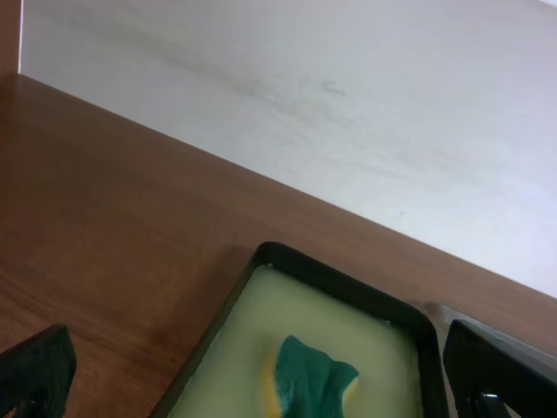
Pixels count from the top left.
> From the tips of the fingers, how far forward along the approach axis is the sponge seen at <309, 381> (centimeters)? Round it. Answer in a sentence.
Only counting the approach direction, the sponge seen at <309, 381> is forward of the fingertip plane by 13 cm.
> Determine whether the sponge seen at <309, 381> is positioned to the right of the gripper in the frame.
yes
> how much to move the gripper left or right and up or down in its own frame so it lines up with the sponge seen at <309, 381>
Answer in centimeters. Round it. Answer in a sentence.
The in-plane displacement from the gripper axis to the sponge seen at <309, 381> amounts to 4 cm right and 17 cm down.
